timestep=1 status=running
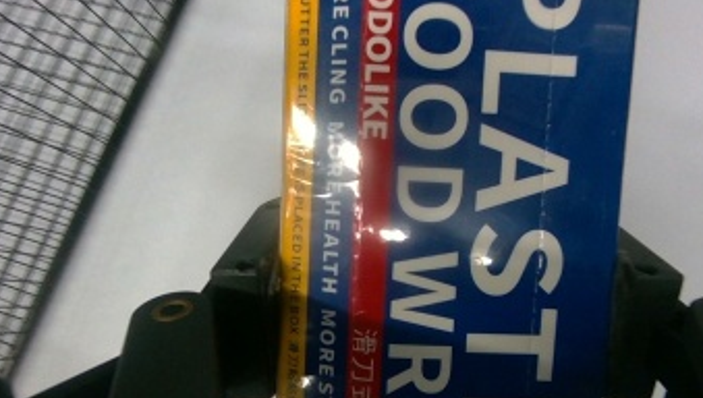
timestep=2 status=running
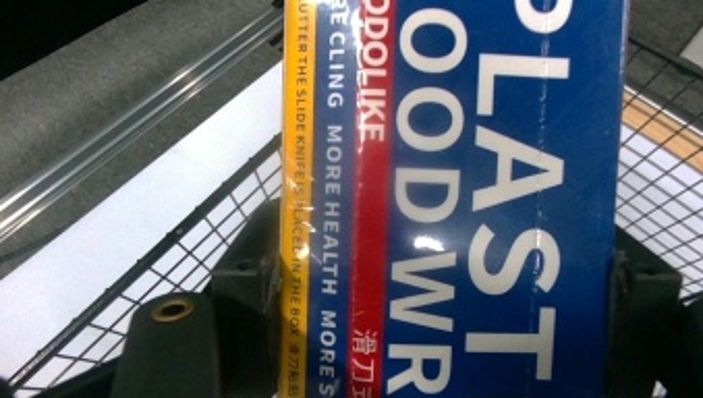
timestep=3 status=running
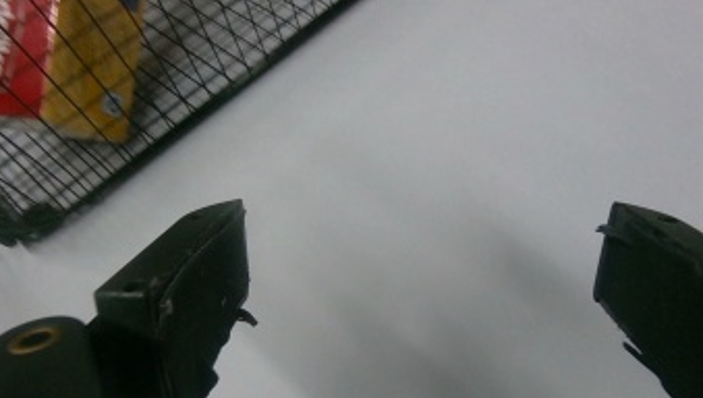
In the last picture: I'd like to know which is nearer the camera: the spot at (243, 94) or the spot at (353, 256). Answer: spot at (353, 256)
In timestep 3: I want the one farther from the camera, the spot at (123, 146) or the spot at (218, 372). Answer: spot at (123, 146)
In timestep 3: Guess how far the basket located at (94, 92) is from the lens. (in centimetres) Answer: 21.3
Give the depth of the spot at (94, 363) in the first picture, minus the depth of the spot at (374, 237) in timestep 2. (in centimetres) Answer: 16.8
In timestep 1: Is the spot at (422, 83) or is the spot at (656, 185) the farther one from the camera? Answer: spot at (656, 185)
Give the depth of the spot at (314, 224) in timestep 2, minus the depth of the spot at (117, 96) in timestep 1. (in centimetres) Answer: -19.9
